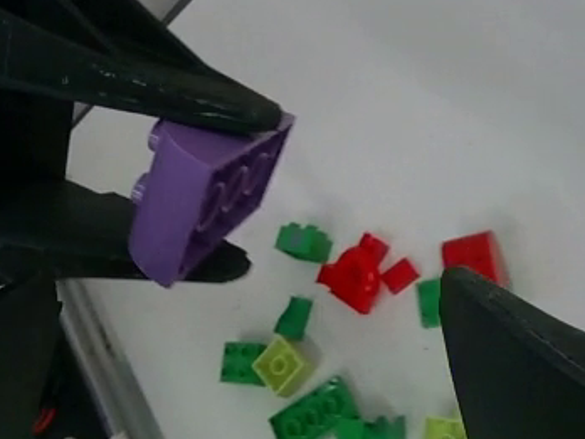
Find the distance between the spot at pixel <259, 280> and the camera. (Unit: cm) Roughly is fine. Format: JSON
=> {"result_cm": 55}
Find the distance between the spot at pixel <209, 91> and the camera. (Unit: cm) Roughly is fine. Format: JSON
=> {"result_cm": 15}
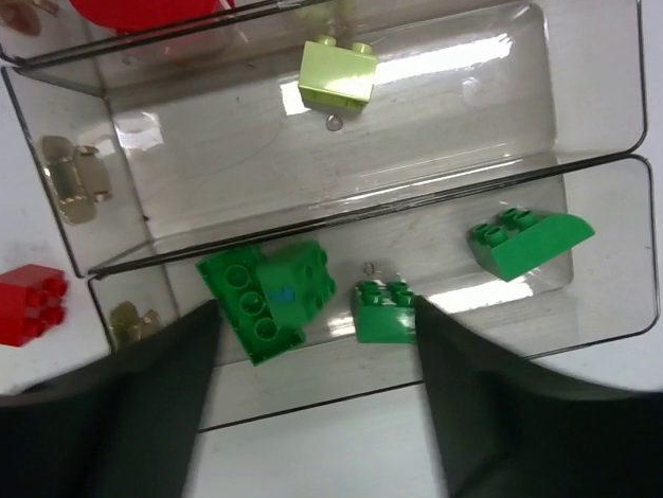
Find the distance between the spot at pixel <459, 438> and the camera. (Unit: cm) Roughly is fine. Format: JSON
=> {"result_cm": 9}
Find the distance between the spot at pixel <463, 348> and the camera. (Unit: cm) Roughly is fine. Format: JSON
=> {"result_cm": 9}
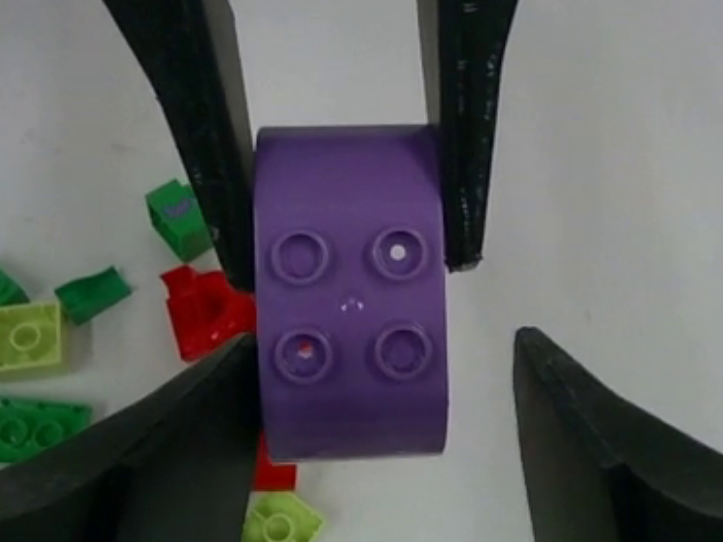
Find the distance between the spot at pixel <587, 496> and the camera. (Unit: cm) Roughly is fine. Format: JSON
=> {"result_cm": 9}
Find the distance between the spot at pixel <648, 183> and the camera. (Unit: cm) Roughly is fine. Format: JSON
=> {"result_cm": 49}
